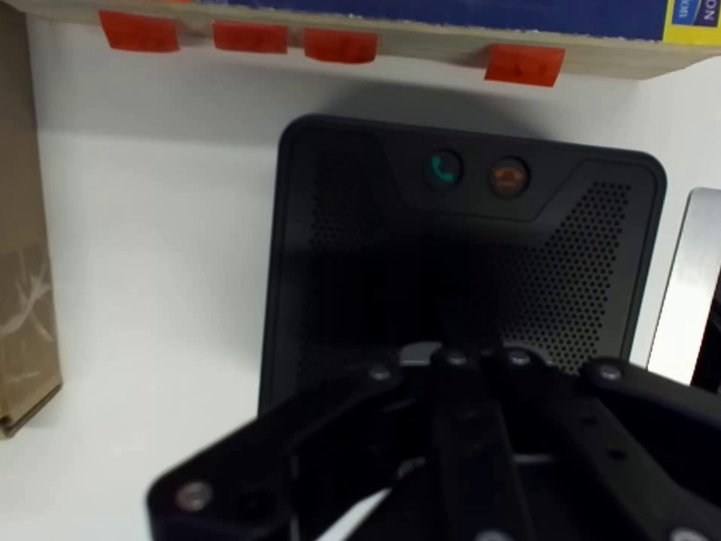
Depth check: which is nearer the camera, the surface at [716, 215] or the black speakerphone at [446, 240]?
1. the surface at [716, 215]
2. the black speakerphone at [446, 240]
2
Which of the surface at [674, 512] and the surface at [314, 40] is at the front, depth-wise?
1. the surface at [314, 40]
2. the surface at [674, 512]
2
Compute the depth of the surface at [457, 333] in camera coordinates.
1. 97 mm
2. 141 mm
2
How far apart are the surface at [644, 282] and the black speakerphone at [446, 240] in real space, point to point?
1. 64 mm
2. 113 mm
1
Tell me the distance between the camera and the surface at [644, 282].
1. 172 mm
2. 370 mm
1
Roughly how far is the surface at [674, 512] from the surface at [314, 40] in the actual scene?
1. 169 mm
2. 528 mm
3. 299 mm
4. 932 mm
1
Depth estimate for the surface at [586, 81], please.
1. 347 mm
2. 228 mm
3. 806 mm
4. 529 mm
2
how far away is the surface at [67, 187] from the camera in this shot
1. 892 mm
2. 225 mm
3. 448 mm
2
